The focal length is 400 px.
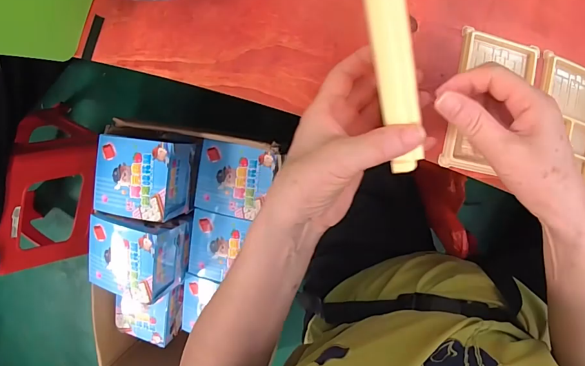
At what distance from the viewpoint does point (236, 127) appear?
3.774 ft

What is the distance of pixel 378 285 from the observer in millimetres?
426

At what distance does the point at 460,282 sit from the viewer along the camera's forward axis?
0.375 m

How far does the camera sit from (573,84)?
0.321m

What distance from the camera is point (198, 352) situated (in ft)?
1.093

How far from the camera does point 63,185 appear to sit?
1227mm

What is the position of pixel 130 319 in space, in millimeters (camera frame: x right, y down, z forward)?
(-403, 308, 863)

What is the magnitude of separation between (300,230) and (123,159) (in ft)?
1.658

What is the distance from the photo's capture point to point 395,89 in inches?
9.79

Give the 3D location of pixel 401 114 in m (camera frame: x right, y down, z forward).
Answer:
(0.071, -0.047, 0.257)

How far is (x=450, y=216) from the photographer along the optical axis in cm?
48.2

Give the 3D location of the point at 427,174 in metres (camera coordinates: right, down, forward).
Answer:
(0.188, -0.014, 0.535)

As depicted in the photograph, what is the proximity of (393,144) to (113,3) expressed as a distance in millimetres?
363

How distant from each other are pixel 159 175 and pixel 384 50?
21.41 inches

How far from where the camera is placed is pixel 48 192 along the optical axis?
120.6 centimetres
